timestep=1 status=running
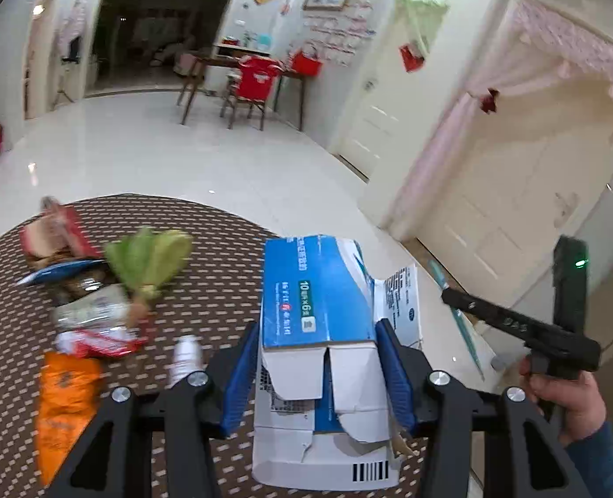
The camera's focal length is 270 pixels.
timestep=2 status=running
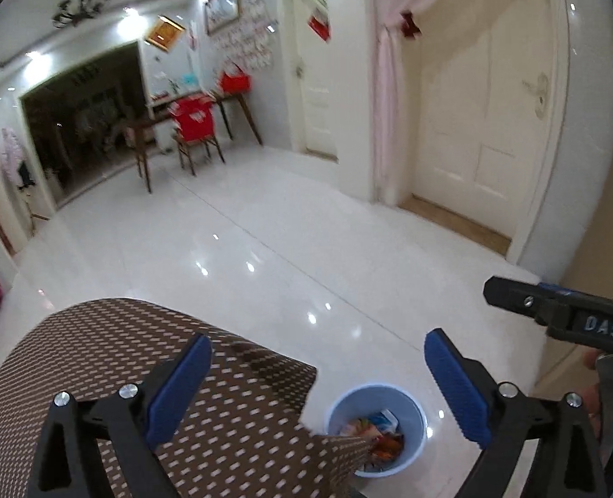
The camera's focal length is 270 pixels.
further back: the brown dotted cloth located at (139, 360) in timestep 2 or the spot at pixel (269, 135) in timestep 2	spot at pixel (269, 135) in timestep 2
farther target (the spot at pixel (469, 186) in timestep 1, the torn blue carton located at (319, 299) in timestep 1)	spot at pixel (469, 186) in timestep 1
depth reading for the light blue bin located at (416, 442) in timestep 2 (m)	0.49
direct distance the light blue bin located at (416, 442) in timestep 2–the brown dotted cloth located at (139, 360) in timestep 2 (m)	0.62
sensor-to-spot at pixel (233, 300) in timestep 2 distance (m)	1.24
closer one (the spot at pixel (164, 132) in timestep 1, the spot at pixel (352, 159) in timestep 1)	spot at pixel (164, 132) in timestep 1
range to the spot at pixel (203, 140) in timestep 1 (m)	2.23
